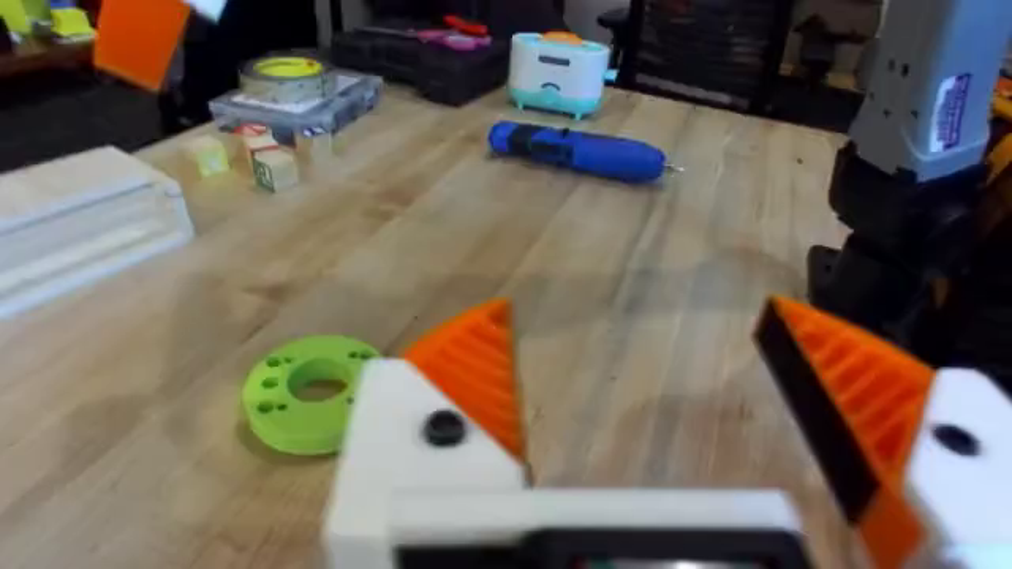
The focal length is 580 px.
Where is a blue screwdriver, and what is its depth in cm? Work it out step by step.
Position in the image: (577, 150)
Edge pixels: (490, 132), (666, 168)
Size in pixels = √((666 − 490)² + (168 − 132)²) = 180 px
Physical size ≈ 20.8 cm
Depth = focal length × physical size / size in pixels = 580 × 20.8 / 180 = 67.0 cm
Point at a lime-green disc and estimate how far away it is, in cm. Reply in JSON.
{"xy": [309, 392], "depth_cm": 37.2}
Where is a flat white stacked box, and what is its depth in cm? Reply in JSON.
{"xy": [79, 222], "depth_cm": 45.3}
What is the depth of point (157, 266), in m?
0.473
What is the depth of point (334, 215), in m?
0.556
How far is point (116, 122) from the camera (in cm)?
275.5
